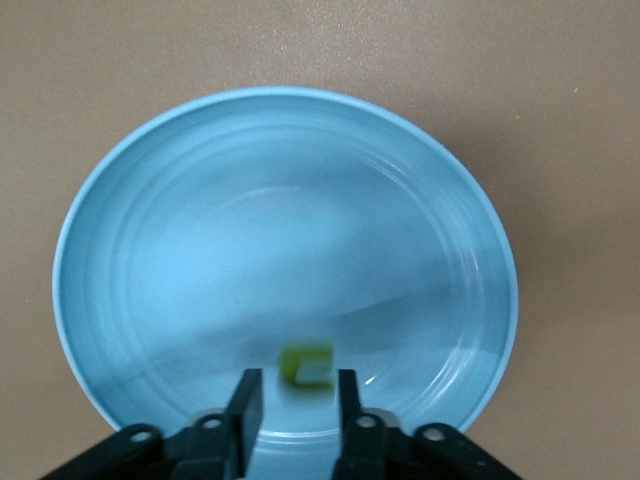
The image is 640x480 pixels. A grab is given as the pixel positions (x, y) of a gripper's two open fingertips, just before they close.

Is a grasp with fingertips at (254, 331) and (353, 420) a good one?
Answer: No

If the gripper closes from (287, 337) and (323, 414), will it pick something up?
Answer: No

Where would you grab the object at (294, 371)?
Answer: [[245, 373], [365, 382]]

